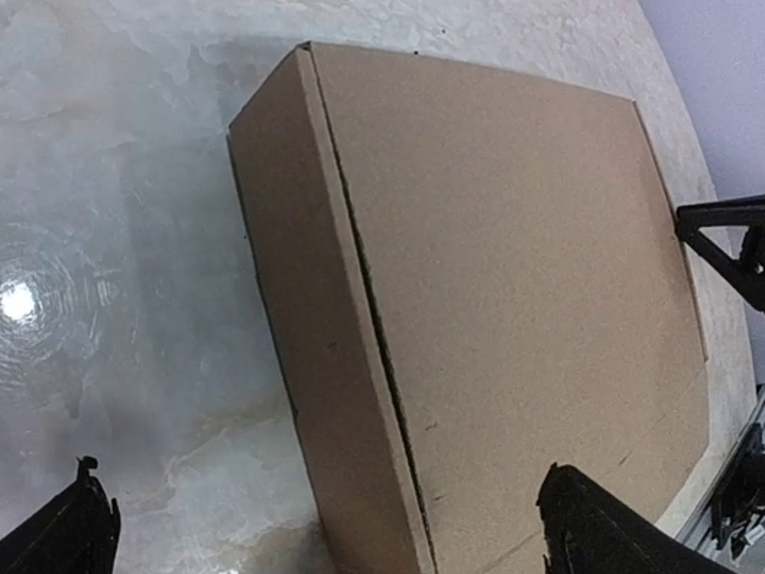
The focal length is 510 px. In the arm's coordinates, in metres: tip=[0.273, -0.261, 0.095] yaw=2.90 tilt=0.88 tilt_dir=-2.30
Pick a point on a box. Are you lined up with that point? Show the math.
Box: at (473, 272)
Where the gripper would land if it went straight down: (203, 460)
Offset right in the image ≈ 0.072 m
Offset up in the image ≈ 0.062 m
Image right, in the arm's axes = (cos(yaw), sin(yaw)) = (cos(2.90), sin(2.90)) = (-0.971, 0.239)
Image up, in the arm's axes = (-sin(yaw), cos(yaw)) = (-0.239, -0.971)
Move = offset right × image right + offset up × image up = 0.072 × (-0.971, 0.239) + 0.062 × (-0.239, -0.971) = (-0.085, -0.043) m
Goal = tip + move = (0.273, -0.261) + (-0.085, -0.043) = (0.188, -0.304) m
Distance to move = √((-0.085)² + (-0.043)²) = 0.095 m
Lined up (within 0.02 m)? 0.095 ≥ 0.02, so no
